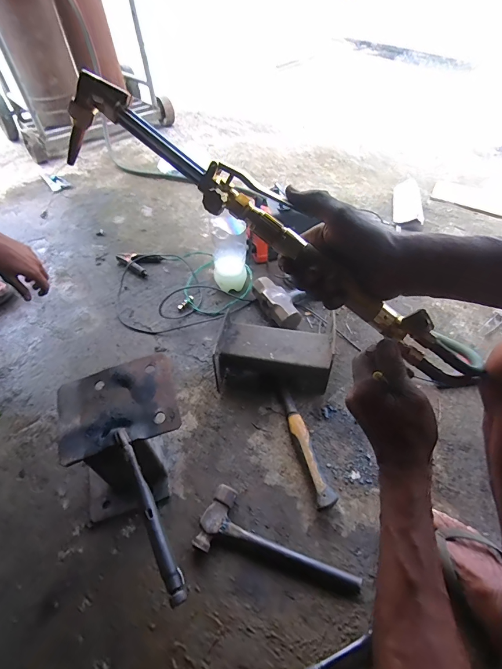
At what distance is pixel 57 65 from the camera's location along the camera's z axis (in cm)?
145.7

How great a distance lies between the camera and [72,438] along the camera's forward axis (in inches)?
18.72

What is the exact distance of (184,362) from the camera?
2.763ft

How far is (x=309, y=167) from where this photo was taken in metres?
1.560

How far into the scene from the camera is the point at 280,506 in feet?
2.039

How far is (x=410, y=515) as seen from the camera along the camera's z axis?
12.19 inches

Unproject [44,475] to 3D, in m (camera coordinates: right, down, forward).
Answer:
(-0.397, 0.271, 0.675)

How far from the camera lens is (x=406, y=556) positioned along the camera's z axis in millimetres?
293

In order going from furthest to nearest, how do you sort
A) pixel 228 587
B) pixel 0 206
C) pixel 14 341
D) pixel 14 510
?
pixel 0 206 > pixel 14 341 > pixel 14 510 > pixel 228 587

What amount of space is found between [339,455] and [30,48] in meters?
1.825

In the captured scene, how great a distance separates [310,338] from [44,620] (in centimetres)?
64.7

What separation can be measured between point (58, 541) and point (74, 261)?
80.5 cm

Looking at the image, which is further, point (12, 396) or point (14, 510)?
point (12, 396)

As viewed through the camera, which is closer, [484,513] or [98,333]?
[484,513]

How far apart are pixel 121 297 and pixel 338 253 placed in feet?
2.613

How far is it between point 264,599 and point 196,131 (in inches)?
76.17

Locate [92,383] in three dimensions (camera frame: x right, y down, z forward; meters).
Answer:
(-0.239, 0.074, 0.528)

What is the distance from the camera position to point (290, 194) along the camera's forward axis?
1.120 feet

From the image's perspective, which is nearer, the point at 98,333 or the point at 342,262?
the point at 342,262

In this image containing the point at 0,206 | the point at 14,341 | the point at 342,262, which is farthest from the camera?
the point at 0,206

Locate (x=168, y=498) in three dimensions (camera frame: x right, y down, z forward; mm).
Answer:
(-151, 299, 638)

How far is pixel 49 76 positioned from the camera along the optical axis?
1448mm

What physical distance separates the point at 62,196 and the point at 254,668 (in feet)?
4.974
